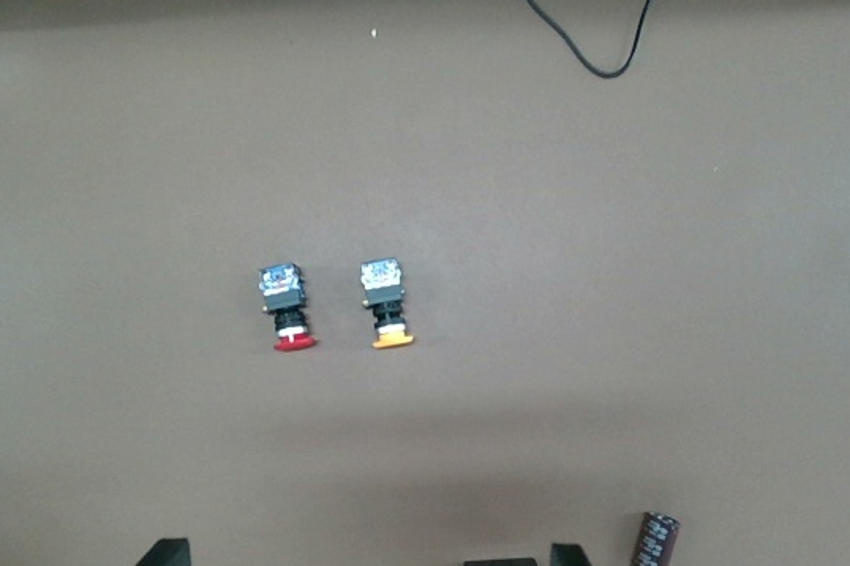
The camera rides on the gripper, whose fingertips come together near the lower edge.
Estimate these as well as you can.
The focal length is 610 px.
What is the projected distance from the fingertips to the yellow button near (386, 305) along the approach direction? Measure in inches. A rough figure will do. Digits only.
16
